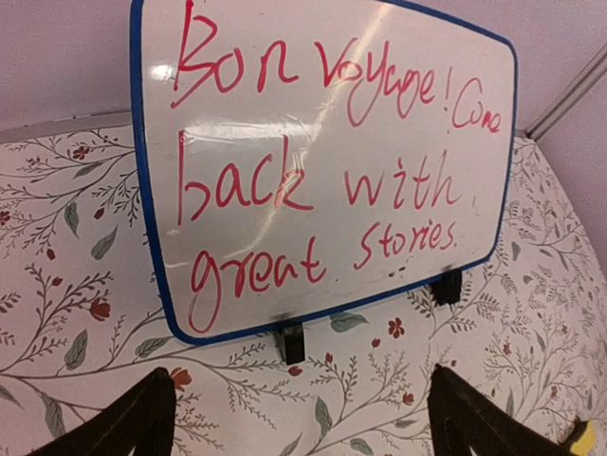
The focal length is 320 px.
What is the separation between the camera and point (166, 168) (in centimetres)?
14.8

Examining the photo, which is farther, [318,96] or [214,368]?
[214,368]

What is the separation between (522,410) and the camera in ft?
0.790

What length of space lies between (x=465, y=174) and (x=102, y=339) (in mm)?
295

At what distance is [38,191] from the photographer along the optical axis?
214 mm

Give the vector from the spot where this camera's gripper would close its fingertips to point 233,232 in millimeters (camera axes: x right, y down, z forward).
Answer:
(-37, -47, 79)

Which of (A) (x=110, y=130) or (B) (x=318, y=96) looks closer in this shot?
(B) (x=318, y=96)

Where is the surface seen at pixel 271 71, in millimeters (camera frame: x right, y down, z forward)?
(-15, -77, 152)

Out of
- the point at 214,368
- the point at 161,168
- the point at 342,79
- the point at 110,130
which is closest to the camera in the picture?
the point at 161,168

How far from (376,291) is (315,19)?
7.26 inches

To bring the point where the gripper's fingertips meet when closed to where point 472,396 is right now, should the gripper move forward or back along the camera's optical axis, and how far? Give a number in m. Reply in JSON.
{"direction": "back", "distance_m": 0.023}

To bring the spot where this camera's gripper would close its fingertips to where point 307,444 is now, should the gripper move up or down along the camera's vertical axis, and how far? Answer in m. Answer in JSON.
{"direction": "down", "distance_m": 0.100}

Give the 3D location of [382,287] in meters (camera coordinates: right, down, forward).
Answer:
(0.061, 0.047, 0.232)

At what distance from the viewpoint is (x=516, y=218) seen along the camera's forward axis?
0.374 metres

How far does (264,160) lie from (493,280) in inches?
11.26

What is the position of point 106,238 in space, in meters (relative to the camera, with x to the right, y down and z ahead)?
(-0.148, 0.011, 0.217)

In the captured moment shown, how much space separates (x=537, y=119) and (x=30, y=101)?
0.831m

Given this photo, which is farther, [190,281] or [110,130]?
[110,130]

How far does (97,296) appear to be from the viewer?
19.5cm

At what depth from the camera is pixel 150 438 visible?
0.076m

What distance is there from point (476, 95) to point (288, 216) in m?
0.173

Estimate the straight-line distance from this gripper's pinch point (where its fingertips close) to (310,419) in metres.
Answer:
0.135

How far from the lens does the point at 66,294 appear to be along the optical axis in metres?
0.188

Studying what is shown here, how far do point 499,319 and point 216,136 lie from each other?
0.317 metres

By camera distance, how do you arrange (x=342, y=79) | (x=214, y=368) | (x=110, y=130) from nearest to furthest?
(x=342, y=79), (x=214, y=368), (x=110, y=130)

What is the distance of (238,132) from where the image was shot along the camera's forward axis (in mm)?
156

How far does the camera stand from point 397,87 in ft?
0.600
